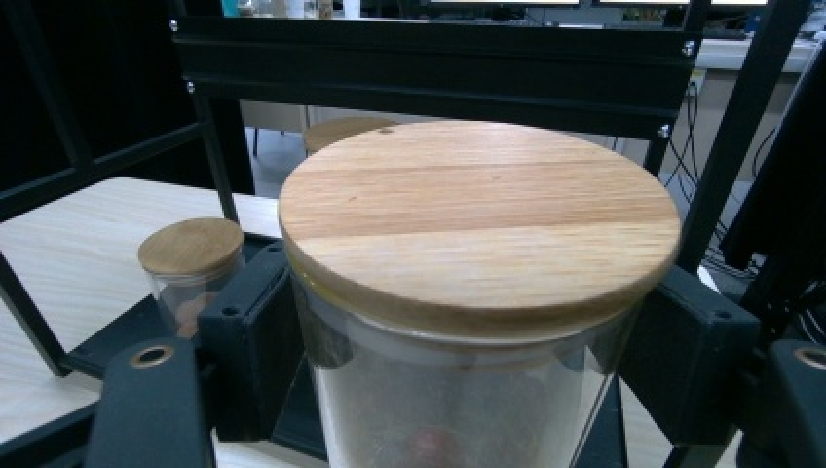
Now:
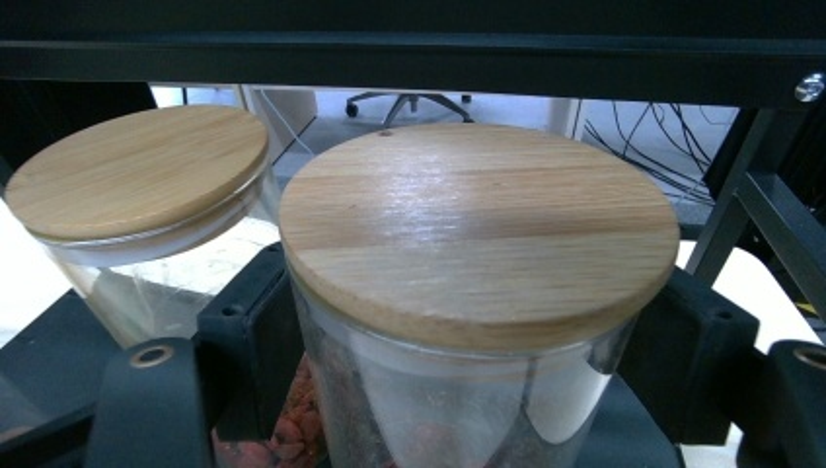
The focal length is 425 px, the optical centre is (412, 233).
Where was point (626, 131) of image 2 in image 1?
hidden
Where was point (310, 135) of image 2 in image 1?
hidden
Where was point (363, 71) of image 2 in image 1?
[447, 108]
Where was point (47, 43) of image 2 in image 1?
[284, 84]
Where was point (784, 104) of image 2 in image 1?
[653, 138]
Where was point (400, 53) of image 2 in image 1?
[467, 101]
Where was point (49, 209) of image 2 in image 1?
[326, 145]
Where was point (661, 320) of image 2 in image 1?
on the gripper
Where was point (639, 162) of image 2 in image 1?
hidden
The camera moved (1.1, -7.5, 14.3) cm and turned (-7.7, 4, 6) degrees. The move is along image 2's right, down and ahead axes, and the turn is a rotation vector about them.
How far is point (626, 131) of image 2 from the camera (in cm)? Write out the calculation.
Match in image 1: hidden, so can't triangulate
Estimated depth ~ 183.3 cm
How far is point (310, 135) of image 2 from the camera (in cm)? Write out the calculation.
Match in image 1: hidden, so can't triangulate
Estimated depth ~ 194.6 cm
